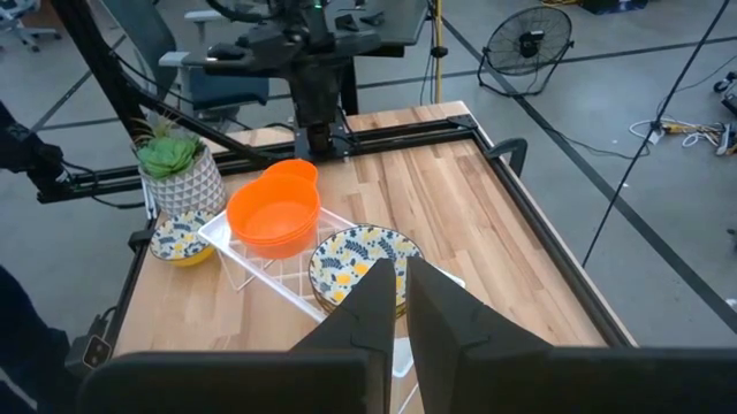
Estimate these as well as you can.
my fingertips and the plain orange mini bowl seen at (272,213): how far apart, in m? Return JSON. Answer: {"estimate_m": 0.438}
